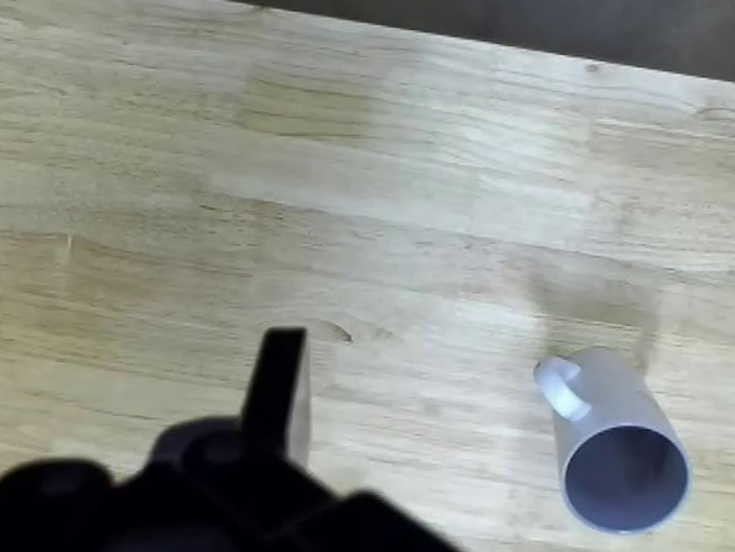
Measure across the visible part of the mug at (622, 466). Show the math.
Actual span ≈ 14.0 cm
Edges: (593, 348), (638, 531)
Span in the image = √((638 - 593)² + (531 - 348)²) = 188 px
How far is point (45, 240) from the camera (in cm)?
69.7
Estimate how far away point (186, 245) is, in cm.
69.2
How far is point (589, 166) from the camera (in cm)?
65.3
